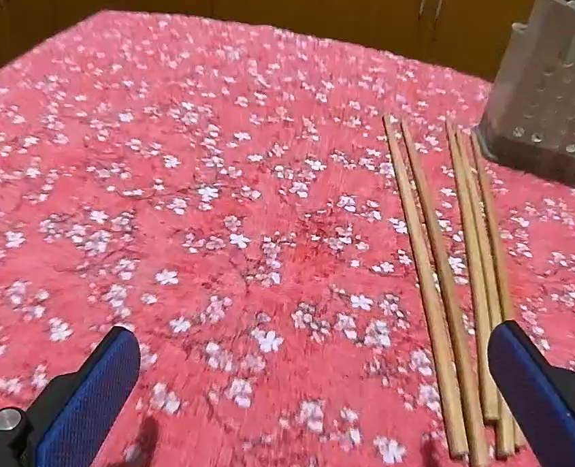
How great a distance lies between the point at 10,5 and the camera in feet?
3.726

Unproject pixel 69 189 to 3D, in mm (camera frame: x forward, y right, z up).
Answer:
(225, -130, 24)

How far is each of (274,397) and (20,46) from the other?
1.719 metres

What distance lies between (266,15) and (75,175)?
51.39 inches

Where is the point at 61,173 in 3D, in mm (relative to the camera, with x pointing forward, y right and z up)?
(234, -142, 35)

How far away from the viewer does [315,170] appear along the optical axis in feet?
0.865

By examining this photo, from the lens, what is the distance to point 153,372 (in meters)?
0.158

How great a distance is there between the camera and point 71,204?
0.710ft

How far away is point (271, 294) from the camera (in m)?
0.193

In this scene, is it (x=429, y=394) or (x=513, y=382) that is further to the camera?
(x=429, y=394)

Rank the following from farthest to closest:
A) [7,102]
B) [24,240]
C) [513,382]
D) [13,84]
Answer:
[13,84] > [7,102] > [24,240] > [513,382]

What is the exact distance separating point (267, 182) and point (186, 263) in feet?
0.253

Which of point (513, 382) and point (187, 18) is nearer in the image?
point (513, 382)

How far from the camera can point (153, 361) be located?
0.161 meters

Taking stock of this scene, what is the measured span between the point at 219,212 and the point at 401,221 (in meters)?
0.106

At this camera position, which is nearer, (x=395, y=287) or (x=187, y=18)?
(x=395, y=287)

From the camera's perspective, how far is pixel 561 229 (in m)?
0.253

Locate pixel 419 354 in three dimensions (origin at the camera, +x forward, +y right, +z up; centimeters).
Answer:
(17.7, 5.8, -5.5)

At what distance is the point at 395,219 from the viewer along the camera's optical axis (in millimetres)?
242

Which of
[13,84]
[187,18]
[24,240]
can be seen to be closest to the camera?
[24,240]

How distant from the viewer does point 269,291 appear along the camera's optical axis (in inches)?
7.64

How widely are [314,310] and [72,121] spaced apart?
0.225 metres

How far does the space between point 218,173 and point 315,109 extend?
0.378ft
